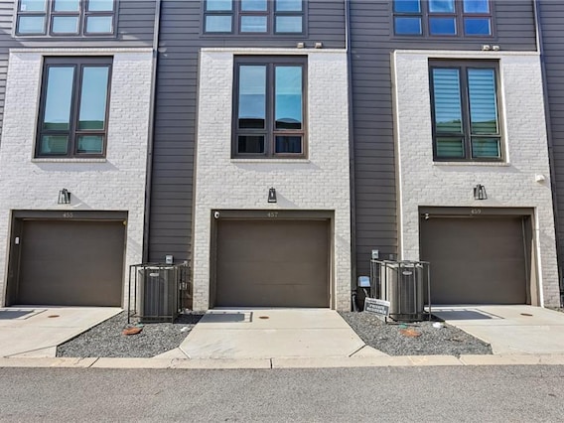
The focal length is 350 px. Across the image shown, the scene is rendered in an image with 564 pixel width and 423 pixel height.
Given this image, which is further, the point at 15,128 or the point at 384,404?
the point at 15,128

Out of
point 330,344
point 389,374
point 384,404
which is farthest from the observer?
point 330,344

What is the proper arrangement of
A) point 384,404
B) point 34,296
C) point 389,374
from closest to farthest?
point 384,404 → point 389,374 → point 34,296

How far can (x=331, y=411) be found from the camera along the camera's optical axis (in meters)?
3.28

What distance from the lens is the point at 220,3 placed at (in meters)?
8.38

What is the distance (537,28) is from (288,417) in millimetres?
10212

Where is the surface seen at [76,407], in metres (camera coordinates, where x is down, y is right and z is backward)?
(1.90, -1.99, -3.29)

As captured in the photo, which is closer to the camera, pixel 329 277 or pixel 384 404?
pixel 384 404

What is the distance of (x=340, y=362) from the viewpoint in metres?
4.47

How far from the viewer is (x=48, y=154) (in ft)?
25.5

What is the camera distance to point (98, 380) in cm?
387

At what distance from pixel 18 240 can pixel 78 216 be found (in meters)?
1.52

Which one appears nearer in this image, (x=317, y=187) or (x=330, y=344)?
(x=330, y=344)

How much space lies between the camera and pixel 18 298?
24.9 ft

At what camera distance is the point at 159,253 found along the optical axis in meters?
7.57

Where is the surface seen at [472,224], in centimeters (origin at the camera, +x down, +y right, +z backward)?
(31, 440, -819)

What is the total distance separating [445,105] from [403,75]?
4.00 feet

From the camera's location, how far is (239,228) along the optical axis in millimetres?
7869

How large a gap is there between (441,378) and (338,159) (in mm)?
4954

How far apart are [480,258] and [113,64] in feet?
31.6

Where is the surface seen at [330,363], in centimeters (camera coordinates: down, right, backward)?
(194, 61, -443)

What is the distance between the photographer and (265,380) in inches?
155

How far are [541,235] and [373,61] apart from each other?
18.0 ft
